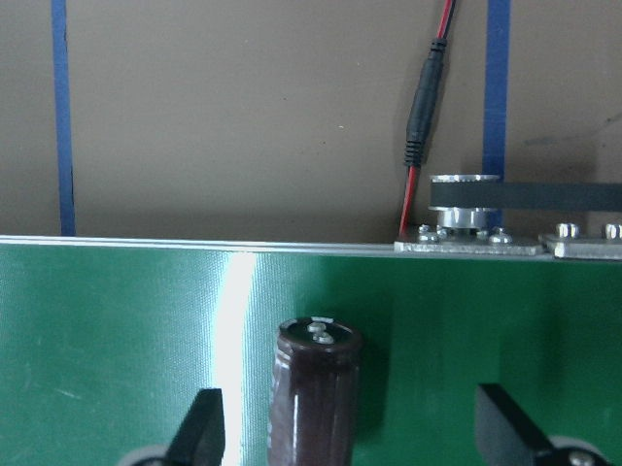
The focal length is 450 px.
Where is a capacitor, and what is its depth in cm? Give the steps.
Position in the image: (318, 349)
Edge pixels: (272, 389), (356, 396)
Apparent size = √((356 - 272)² + (396 - 389)²) = 84 px
Real size ≈ 2.9 cm
Distance = focal length × real size / apparent size = 450 × 2.9 / 84 = 15.5 cm
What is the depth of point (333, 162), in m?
0.231
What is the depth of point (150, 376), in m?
0.196
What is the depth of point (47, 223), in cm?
27.8
